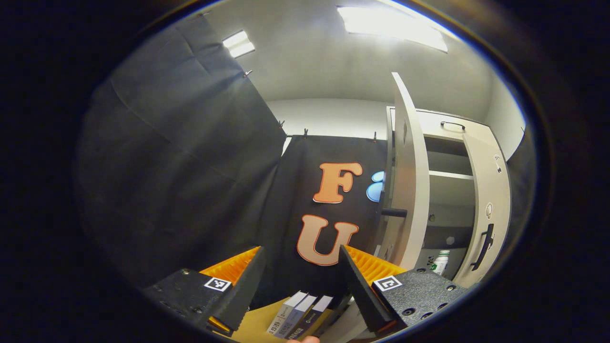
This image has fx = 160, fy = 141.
### Camera distance of point (175, 199)?
around 38.4 centimetres

### Check whether the distance from the camera to point (189, 179) exceeds 30 centimetres.
yes

### What depth would a depth sensor at the camera report for point (185, 136)?
around 41.9 centimetres

### point (342, 187) vs point (325, 256), which is further away
point (342, 187)

### Does point (263, 228) sit beyond the 60 centimetres mark from the camera?
yes

